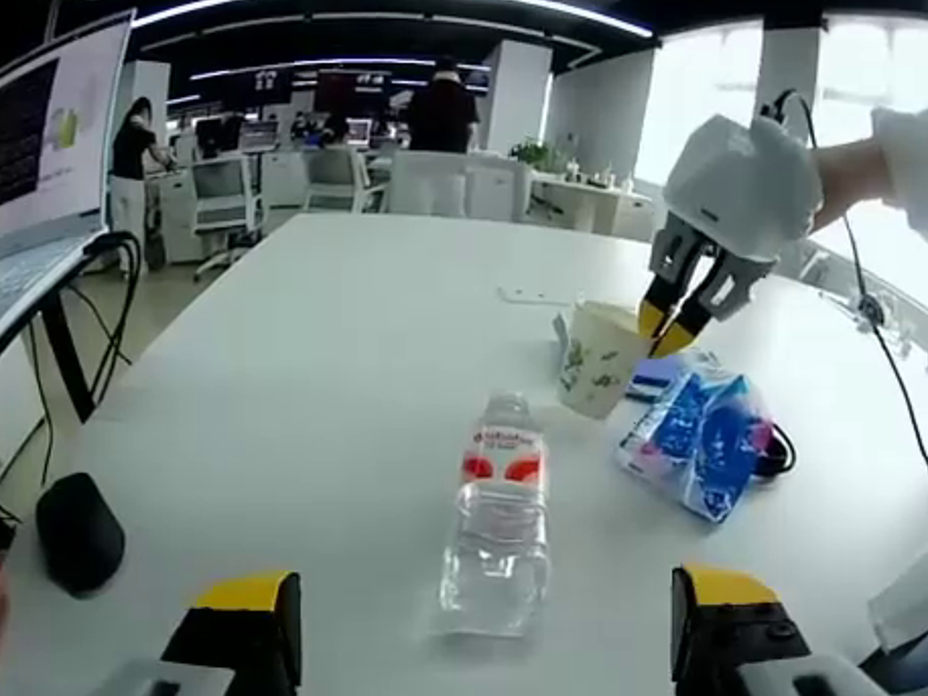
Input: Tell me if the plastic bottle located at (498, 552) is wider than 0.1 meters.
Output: No
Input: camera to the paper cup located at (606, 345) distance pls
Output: 0.314 meters
